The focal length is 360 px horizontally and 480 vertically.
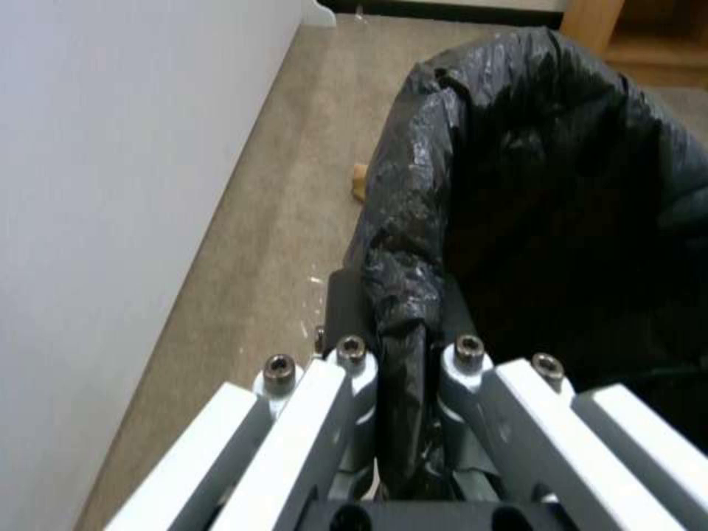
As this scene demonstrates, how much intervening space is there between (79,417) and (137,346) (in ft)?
0.373

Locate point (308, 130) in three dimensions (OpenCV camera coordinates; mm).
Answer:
(-126, -275, 983)

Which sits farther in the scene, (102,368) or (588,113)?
(102,368)

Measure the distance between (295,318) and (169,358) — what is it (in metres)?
0.213

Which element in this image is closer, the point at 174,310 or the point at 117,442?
the point at 117,442

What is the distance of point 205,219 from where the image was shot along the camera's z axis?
729mm

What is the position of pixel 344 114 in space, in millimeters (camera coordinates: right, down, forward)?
(-29, -323, 1034)

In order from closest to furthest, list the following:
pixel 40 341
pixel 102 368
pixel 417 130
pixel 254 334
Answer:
pixel 417 130
pixel 40 341
pixel 102 368
pixel 254 334

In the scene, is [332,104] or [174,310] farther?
[332,104]

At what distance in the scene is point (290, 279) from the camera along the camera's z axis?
2.281 feet

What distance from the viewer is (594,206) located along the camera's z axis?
0.564ft

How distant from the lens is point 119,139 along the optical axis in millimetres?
476

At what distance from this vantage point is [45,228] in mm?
380

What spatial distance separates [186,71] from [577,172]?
2.118 ft

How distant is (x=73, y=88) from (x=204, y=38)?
32.7 centimetres

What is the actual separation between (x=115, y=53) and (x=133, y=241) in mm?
190

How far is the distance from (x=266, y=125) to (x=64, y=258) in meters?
0.655

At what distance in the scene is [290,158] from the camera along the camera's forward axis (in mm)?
908

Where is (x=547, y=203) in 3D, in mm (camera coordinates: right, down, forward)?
(92, -22, 171)

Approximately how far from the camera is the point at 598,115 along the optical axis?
15.5 cm

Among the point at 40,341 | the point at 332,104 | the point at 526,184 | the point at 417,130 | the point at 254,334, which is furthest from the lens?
the point at 332,104

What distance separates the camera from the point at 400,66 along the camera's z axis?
120.9cm

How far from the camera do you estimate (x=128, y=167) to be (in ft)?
1.636
